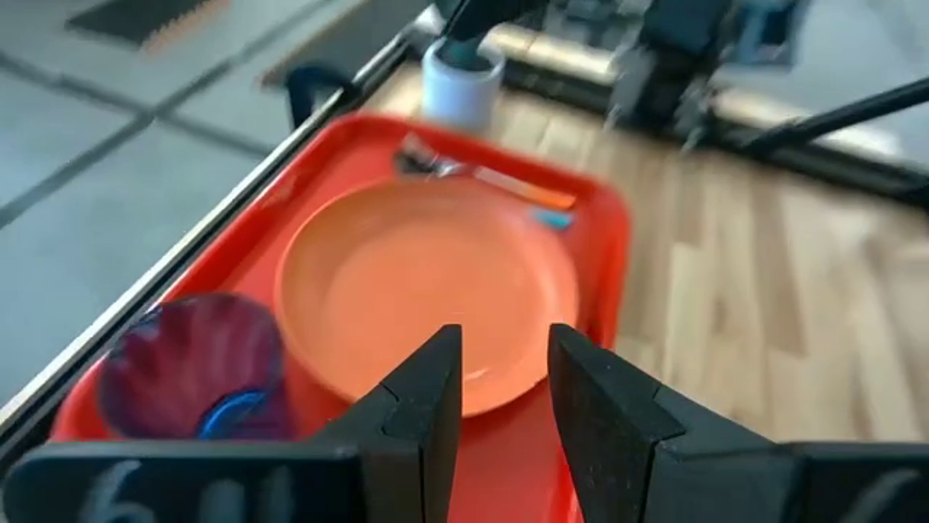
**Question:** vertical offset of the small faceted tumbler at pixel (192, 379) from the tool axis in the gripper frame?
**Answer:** Go 120 millimeters down.

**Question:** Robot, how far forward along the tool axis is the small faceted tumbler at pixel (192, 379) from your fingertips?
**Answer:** Roughly 167 millimeters ahead of the tips.

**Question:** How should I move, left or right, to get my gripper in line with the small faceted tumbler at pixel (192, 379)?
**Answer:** Left for the small faceted tumbler at pixel (192, 379).

